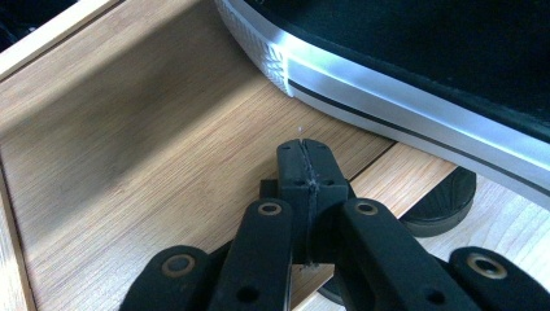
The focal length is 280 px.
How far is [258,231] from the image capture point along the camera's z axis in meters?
0.064

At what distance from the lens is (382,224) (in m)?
0.066

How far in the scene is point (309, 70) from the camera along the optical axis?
0.348 ft

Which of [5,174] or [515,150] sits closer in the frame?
[515,150]

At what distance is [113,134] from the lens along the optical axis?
143 millimetres

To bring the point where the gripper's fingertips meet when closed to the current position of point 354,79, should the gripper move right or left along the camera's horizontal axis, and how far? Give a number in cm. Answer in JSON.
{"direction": "right", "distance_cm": 1.8}

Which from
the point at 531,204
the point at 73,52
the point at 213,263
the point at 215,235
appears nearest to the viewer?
the point at 213,263

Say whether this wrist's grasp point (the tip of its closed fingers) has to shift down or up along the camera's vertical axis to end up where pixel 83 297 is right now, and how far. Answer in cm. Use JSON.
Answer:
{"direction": "down", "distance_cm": 5.0}

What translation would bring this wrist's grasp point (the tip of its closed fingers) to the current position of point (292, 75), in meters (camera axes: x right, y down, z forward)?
(-0.003, -0.040, 0.001)

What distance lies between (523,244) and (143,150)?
12.19 inches

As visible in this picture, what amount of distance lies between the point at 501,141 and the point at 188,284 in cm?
9.3

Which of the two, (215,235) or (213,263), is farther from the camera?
(215,235)

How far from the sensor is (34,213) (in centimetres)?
13.4

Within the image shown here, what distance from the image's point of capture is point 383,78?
0.095 meters

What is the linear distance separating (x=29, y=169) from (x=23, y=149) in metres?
0.014

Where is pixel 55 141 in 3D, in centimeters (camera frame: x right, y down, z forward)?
(-11.8, -0.7, 14.9)

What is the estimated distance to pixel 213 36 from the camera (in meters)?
0.157

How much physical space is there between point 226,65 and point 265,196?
0.289 ft

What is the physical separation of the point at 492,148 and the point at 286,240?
2.83 inches

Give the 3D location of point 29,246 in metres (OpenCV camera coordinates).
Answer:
(-0.112, 0.041, 0.127)

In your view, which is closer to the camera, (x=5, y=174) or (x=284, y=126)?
(x=284, y=126)

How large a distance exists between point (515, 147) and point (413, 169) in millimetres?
31

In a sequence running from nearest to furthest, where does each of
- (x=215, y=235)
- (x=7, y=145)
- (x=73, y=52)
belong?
(x=215, y=235), (x=7, y=145), (x=73, y=52)

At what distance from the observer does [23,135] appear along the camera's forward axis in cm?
15.5

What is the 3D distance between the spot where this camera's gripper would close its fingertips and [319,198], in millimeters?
36

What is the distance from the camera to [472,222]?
25.7cm

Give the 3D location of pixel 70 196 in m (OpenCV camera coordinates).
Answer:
(-0.098, 0.019, 0.133)
